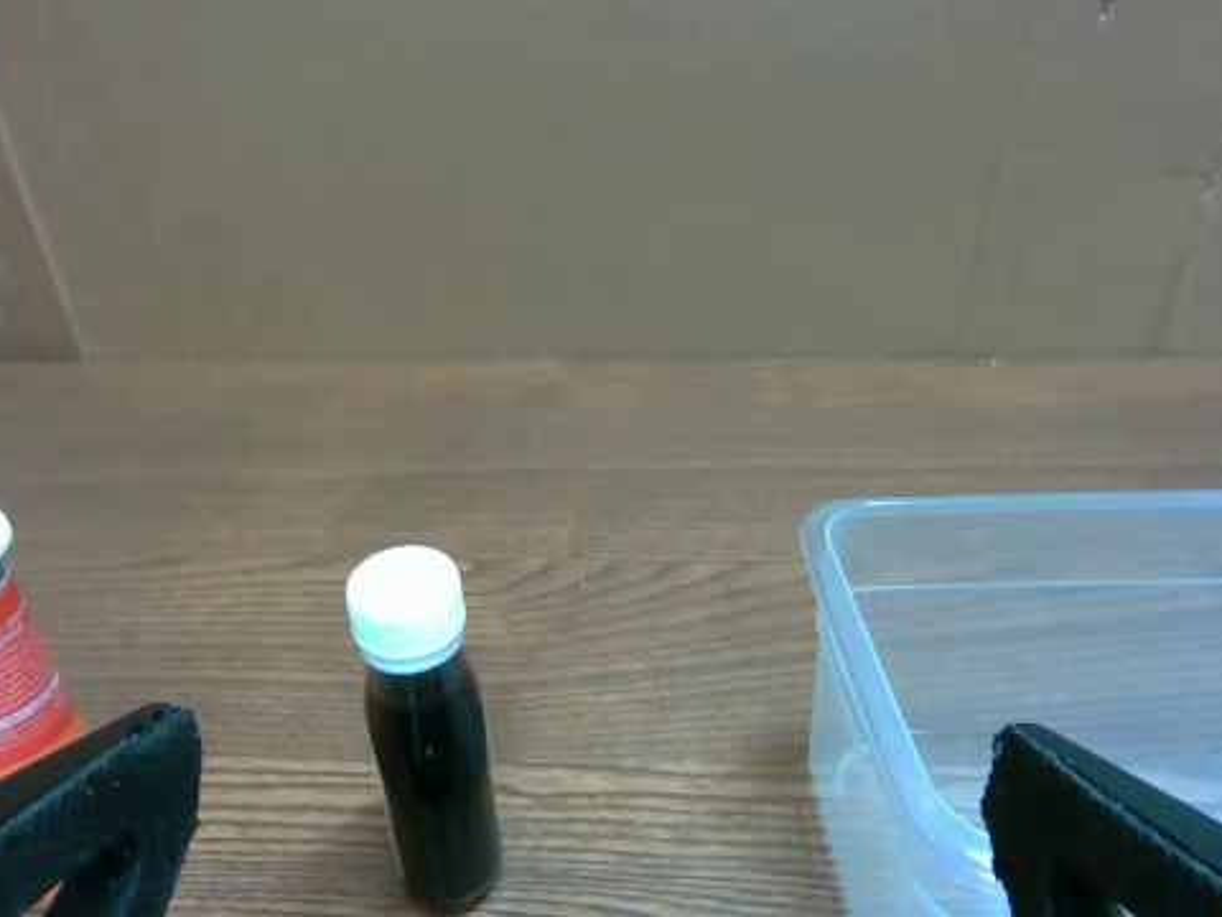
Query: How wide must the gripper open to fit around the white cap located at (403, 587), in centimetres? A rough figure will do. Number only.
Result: 3
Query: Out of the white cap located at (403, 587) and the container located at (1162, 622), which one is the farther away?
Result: container
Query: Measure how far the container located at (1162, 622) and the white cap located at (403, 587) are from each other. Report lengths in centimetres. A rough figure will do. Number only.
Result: 25
